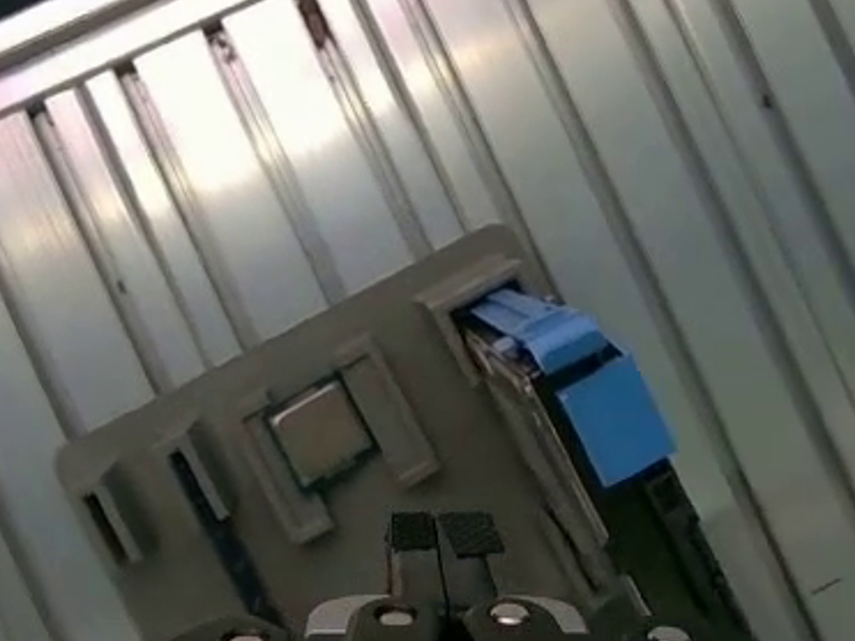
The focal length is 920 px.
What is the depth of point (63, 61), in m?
0.376
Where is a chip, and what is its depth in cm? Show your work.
Position in the image: (323, 434)
Opposite edges: (300, 397), (341, 471)
Apparent size = sqrt((341 - 300)**2 + (471 - 397)**2) = 85 px
Physical size ~ 3.3 cm
Distance = focal length * physical size / apparent size = 920 * 3.3 / 85 = 35.7 cm
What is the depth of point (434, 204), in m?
0.380
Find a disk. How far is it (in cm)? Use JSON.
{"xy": [586, 400], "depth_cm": 22.0}
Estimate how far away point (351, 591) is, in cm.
36.4
